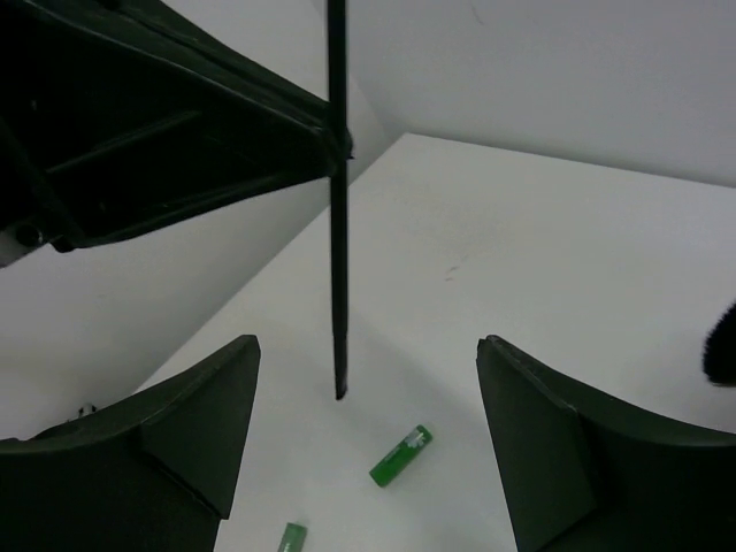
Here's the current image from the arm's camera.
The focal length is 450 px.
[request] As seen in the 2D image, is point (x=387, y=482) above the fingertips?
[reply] No.
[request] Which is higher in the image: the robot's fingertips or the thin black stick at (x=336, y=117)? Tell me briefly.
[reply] The thin black stick at (x=336, y=117) is higher in the image.
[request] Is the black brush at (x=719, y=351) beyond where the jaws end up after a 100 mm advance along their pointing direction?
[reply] No
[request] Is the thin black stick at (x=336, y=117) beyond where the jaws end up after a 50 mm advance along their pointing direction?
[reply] No
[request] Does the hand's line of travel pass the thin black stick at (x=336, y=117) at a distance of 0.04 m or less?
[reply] No
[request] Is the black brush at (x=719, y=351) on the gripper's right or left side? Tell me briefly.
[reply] To line up with the black brush at (x=719, y=351), the gripper must shift right.
